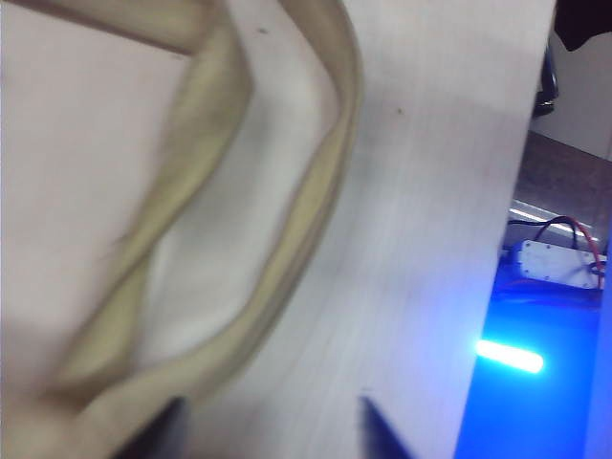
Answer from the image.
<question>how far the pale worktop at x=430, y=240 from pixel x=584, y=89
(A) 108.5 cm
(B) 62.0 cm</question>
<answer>(A) 108.5 cm</answer>
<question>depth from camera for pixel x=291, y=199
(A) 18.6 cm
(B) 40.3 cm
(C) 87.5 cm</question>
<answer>(A) 18.6 cm</answer>
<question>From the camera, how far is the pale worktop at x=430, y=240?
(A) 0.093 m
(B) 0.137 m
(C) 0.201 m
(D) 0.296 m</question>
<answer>(C) 0.201 m</answer>
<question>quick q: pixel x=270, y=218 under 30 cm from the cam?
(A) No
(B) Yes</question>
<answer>(B) Yes</answer>
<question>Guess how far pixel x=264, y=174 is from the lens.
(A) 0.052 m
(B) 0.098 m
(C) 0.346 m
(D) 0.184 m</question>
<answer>(D) 0.184 m</answer>
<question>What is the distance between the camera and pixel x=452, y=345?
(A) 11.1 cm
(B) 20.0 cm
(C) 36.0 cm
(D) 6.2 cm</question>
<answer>(B) 20.0 cm</answer>
